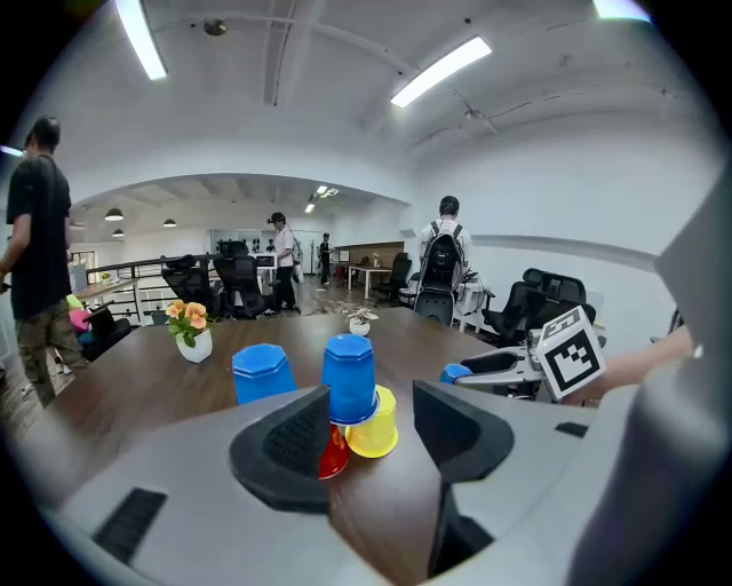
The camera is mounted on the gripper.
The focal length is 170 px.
Q: What is the depth value of pixel 394,179, in m? Format: JSON
A: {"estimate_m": 2.74}
Q: is the red cup at 334,453 closer than 0.065 metres to the camera
Format: JSON
A: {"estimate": false}
Q: camera to pixel 300,150 distance pls
I need it in m. Format: JSON
A: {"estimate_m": 1.98}
Q: Which one is farther, camera-wise: pixel 268,171 or pixel 275,198? Format: JSON
A: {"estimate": "pixel 275,198"}
Q: At what distance from the camera does pixel 492,337 appear, in m? Format: JSON
A: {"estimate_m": 2.08}
